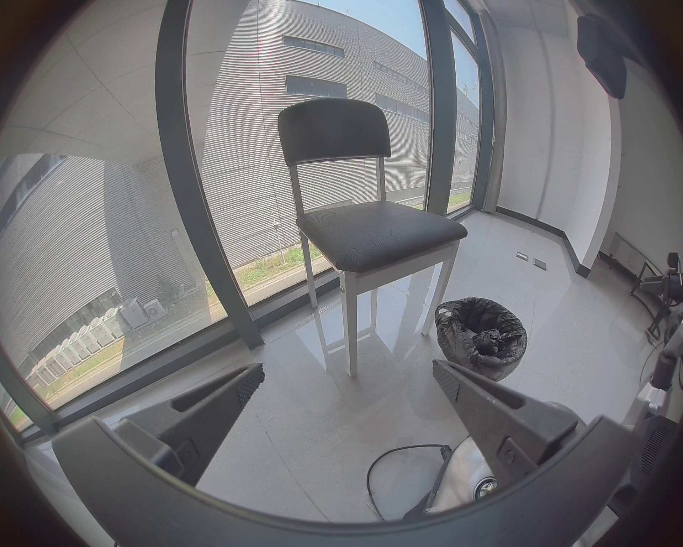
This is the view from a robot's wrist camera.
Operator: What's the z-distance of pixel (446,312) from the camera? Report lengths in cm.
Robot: The camera is 45.9 cm from pixel (446,312).
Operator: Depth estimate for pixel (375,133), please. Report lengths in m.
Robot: Approximately 0.537 m.
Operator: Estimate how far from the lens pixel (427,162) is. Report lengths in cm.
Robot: It's 117.1 cm away.
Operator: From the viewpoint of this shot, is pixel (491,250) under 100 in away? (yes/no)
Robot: Yes.
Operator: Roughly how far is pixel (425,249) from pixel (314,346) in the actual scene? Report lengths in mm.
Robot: Approximately 521 mm.
